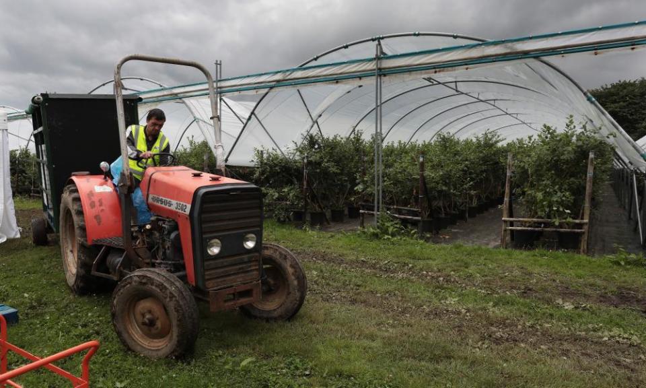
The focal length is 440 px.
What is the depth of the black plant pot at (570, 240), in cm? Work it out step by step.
Opposite edges: (557, 241), (581, 241)
Physical size ~ 37.9 cm
Size in pixels = 581 - 557 = 24 px
Distance from the camera = focal length * physical size / size in pixels = 440 * 37.9 / 24 = 694.8 cm
